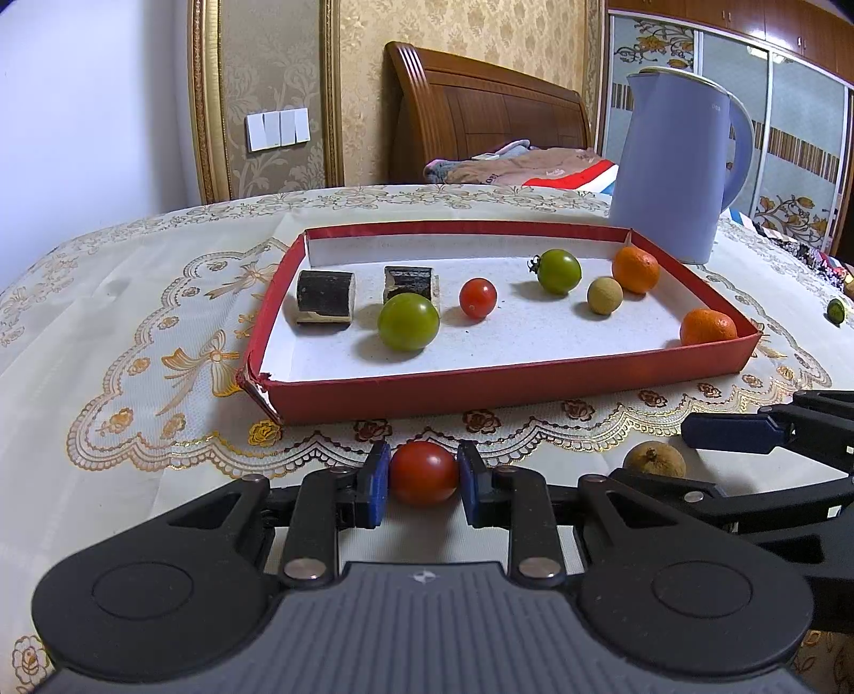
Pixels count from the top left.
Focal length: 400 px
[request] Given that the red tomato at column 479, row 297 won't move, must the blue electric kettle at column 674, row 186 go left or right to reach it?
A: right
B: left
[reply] B
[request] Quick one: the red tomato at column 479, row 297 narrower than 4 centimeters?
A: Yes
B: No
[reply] A
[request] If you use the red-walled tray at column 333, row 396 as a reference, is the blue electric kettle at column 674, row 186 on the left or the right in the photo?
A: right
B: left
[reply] A
